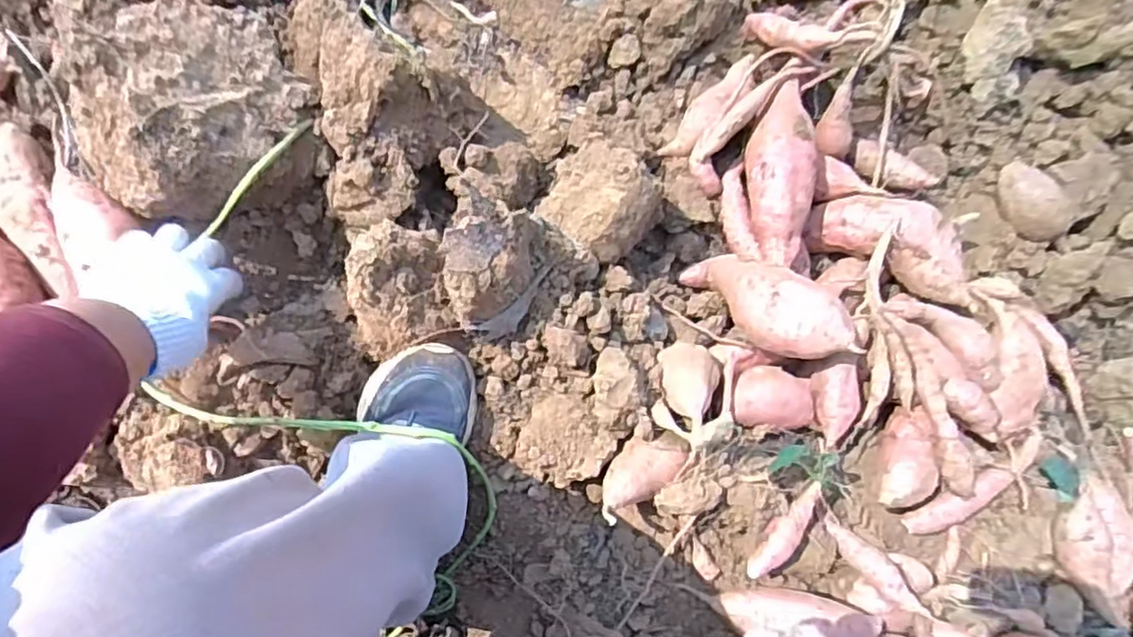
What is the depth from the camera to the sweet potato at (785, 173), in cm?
67.1
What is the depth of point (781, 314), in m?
0.604
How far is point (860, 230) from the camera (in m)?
0.655
